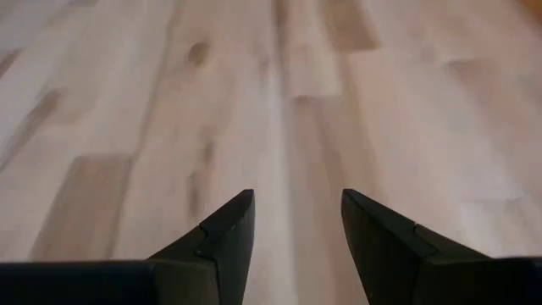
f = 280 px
**Question:** For this image, determine the depth of the point at (290, 176).
Options: 101 mm | 161 mm | 257 mm
**Answer:** 161 mm

**Question:** camera to the point at (415, 51) distance pls
Options: 334 mm | 226 mm
**Answer:** 226 mm

**Question:** distance camera the point at (322, 158)
Options: 168 mm | 308 mm
**Answer:** 168 mm

**Question:** Depth estimate for the point at (38, 233), please.
Options: 266 mm | 487 mm | 145 mm
**Answer:** 145 mm

**Question:** Quick one: depth of the point at (155, 150)?
Options: 174 mm | 90 mm
**Answer:** 174 mm

**Question:** What's the camera's distance to the point at (165, 174)?
Options: 164 mm | 86 mm | 45 mm
**Answer:** 164 mm

**Question:** Tell me how far into the scene the point at (456, 145) sits, measured from the camera.
Options: 85 mm | 346 mm | 700 mm | 171 mm
**Answer:** 171 mm

